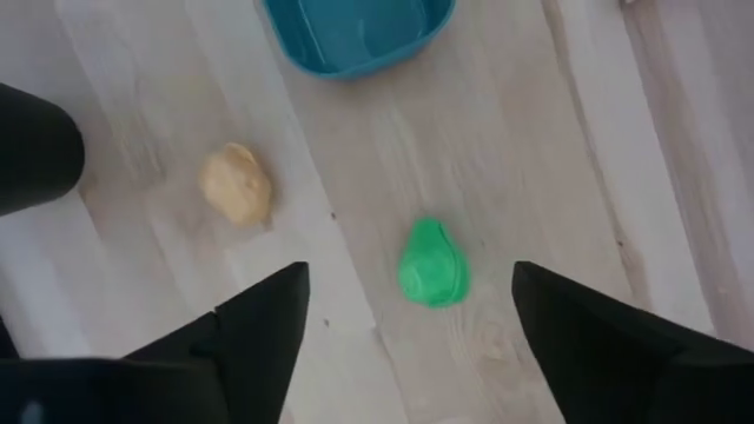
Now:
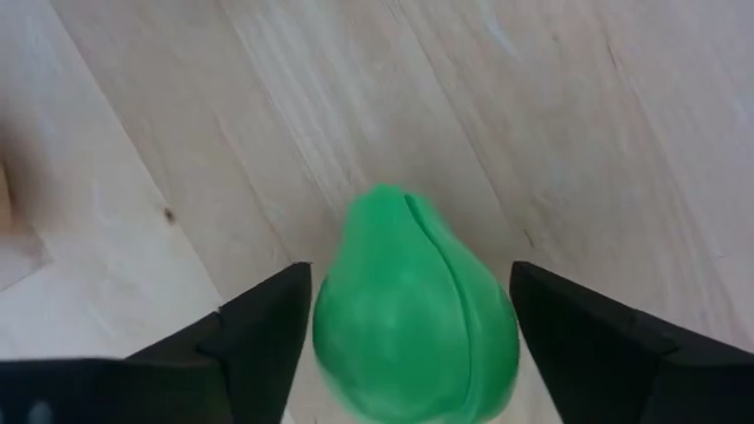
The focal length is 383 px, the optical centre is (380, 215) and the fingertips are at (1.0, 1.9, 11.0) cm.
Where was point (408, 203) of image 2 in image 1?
[439, 231]
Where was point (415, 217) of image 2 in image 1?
[441, 237]
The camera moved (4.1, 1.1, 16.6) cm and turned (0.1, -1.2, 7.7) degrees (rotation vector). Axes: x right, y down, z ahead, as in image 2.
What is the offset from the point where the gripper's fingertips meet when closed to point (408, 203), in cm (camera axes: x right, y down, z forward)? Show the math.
Match in image 1: (439, 231)
Lens distortion: small
With the camera's turn undone = (439, 231) rotated by (-0.1, 1.2, -7.7) degrees = (449, 223)
Disparity in x = 449 - 408 = 41 px
Pixels from centre = 449 - 380 = 69 px
Depth = (focal length × move right - pixels from centre × move ahead) / disparity = (383 × 4.1 - 69 × 16.6) / 41 = (1570.3 - 1145.4) / 41 = 424.9 / 41 = 10.4 cm
Right of the camera = (x - centre x) × depth / focal length = (408 - 380) × 10.4 / 383 = 0.8 cm
Down from the camera = (y - centre y) × depth / focal length = (203 - 215) × 10.4 / 383 = -0.3 cm
From the fingertips = (right, down, depth) - fingertips = (0.8, -0.3, 10.4) - (1.0, 1.9, 11.0) = (-0.2, -2.2, -0.6) cm
Would closing now pinch that exact spot? no
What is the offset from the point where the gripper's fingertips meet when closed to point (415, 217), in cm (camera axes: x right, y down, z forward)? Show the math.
Match in image 1: (441, 237)
Lens distortion: small
With the camera's turn undone = (441, 237) rotated by (-0.1, 1.2, -7.7) degrees = (452, 229)
Disparity in x = 452 - 415 = 37 px
Pixels from centre = 452 - 380 = 72 px
Depth = (focal length × move right - pixels from centre × move ahead) / disparity = (383 × 4.1 - 72 × 16.6) / 37 = (1570.3 - 1195.2) / 37 = 375.1 / 37 = 10.1 cm
Right of the camera = (x - centre x) × depth / focal length = (415 - 380) × 10.1 / 383 = 0.9 cm
Down from the camera = (y - centre y) × depth / focal length = (217 - 215) × 10.1 / 383 = 0.1 cm
From the fingertips = (right, down, depth) - fingertips = (0.9, 0.1, 10.1) - (1.0, 1.9, 11.0) = (-0.1, -1.8, -0.9) cm
Would closing now pinch that exact spot? no
